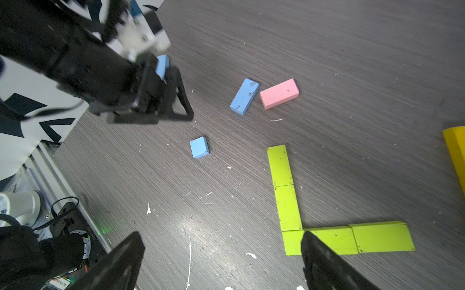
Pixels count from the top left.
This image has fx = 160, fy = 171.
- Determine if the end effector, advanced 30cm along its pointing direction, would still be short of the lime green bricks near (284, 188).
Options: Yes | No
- No
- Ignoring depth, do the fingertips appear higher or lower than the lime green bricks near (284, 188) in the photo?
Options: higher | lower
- lower
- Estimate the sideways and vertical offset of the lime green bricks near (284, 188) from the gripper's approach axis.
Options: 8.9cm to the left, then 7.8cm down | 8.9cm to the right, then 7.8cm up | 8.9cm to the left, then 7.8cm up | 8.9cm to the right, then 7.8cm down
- 8.9cm to the right, then 7.8cm down
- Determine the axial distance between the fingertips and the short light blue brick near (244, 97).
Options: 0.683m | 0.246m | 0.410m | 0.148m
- 0.246m
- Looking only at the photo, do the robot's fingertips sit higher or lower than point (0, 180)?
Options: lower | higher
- lower
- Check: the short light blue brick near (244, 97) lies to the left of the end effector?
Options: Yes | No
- No
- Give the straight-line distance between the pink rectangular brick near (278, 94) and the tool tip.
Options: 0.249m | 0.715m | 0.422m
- 0.249m
